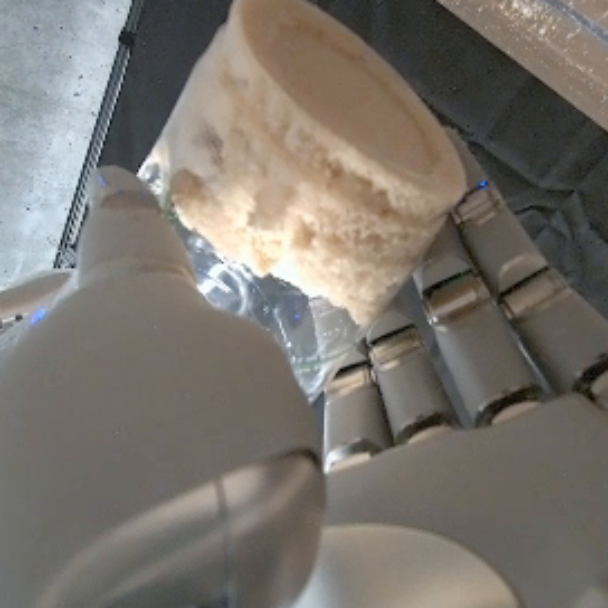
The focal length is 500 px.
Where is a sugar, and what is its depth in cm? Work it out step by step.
Pixel: (307, 173)
Opposite edges: (190, 76), (427, 244)
Span in pixels = sqrt((427 - 190)^2 + (244 - 76)^2) = 291 px
Real span ≈ 5.8 cm
Depth = focal length * real span / span in pixels = 500 * 5.8 / 291 = 10.0 cm
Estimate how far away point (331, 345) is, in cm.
11.5
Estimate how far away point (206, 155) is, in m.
0.100
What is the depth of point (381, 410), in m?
0.122
